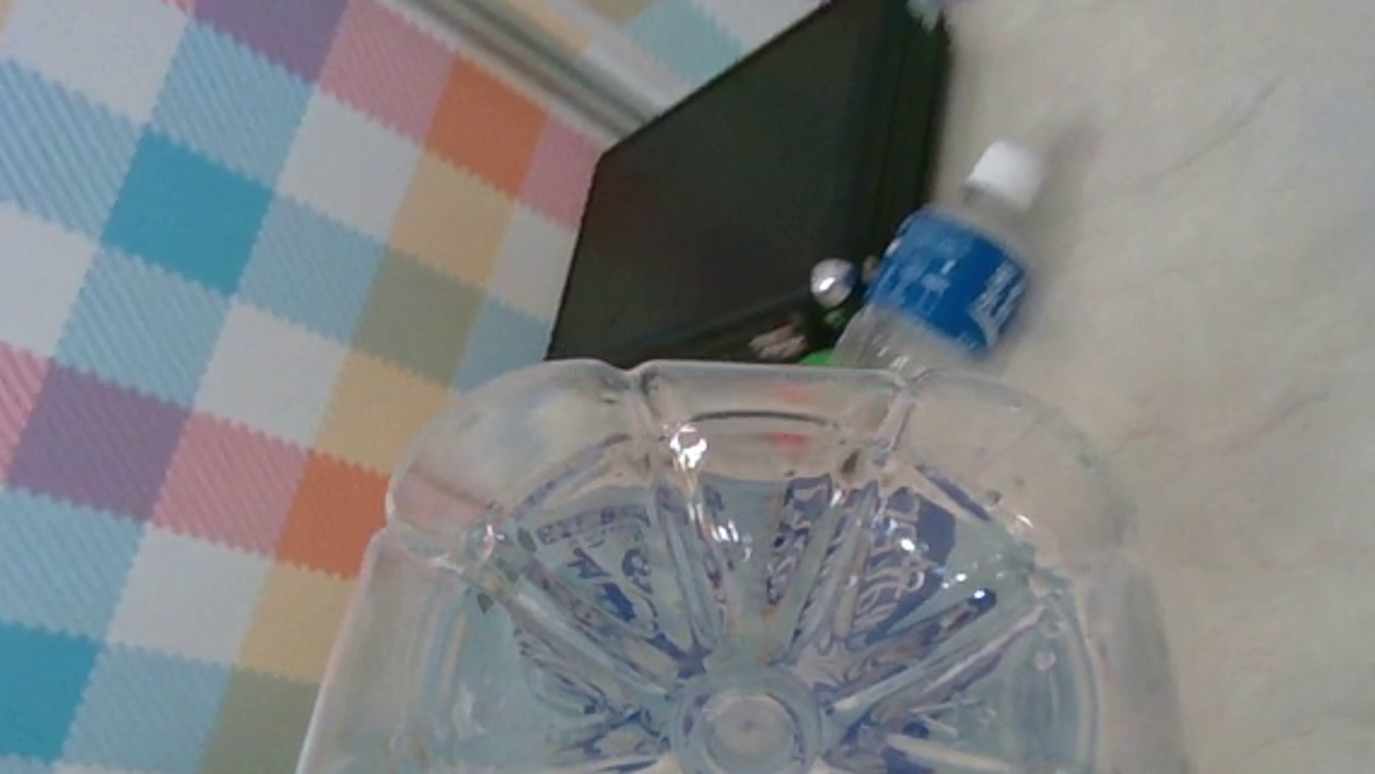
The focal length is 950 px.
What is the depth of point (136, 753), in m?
0.669
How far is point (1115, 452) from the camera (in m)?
0.384
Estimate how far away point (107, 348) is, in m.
0.639
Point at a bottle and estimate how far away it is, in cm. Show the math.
Position in the image: (946, 290)
Edges: (904, 372), (1021, 145)
Span in pixels = sqrt((1021 - 904)^2 + (372 - 145)^2) = 255 px
Real span ≈ 11.3 cm
Distance from the camera = focal length * real span / span in pixels = 950 * 11.3 / 255 = 42.1 cm
